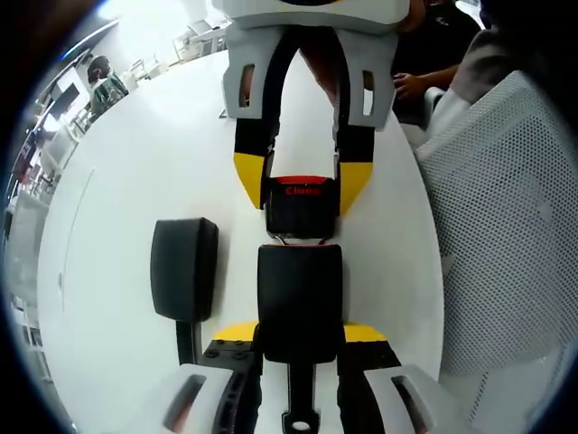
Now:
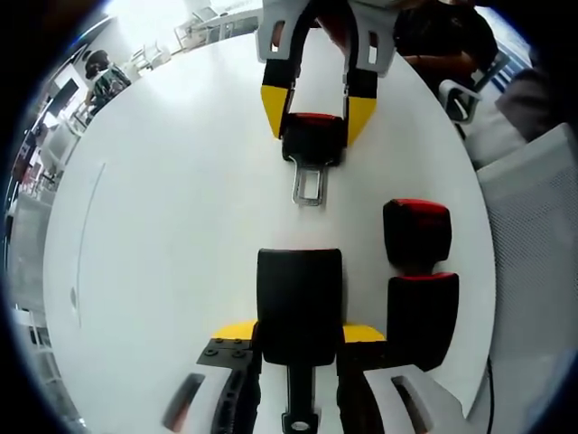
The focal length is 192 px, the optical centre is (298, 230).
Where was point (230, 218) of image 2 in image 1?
[162, 199]
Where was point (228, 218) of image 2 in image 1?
[160, 199]
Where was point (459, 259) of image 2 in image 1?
[387, 236]
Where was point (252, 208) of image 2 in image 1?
[177, 190]
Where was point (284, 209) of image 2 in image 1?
[198, 189]
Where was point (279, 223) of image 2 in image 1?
[192, 201]
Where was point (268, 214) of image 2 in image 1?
[186, 194]
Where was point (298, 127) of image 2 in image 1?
moved
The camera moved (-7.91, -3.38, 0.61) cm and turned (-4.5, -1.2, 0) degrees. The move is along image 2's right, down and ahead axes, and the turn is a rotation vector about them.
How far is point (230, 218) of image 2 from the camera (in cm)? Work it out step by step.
Match in image 1: (162, 199)
Lens distortion: too large to triangulate
Depth by eye ≈ 15.1 cm
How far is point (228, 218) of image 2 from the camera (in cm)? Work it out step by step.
Match in image 1: (160, 199)
Lens distortion: too large to triangulate
Depth by eye ≈ 15.2 cm
